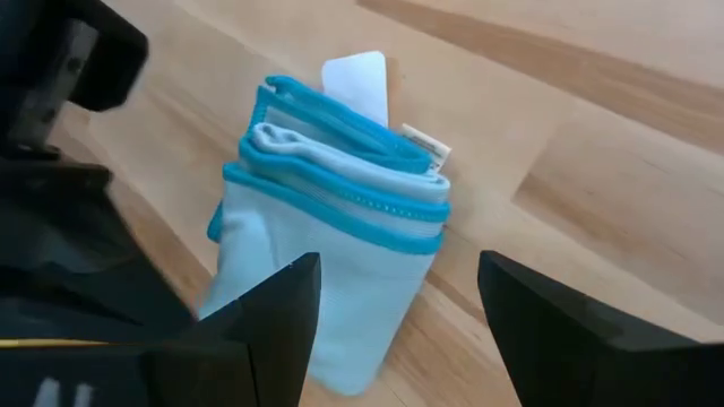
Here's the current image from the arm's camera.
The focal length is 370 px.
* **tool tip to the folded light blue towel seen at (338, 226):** 0.045 meters.
